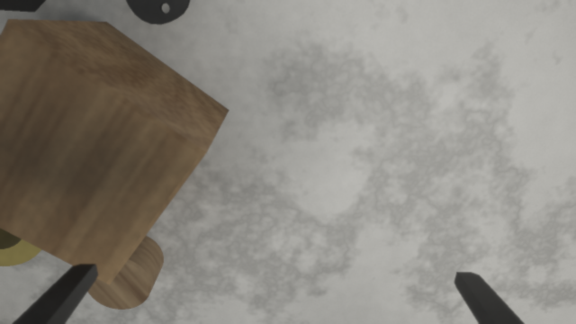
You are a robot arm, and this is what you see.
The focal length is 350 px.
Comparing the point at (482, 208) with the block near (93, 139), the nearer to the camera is the block near (93, 139).
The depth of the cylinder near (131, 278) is 0.171 metres.
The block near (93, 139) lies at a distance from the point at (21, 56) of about 0.028 metres.
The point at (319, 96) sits 0.167 metres from the camera.
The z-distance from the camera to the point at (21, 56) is 0.097 metres.
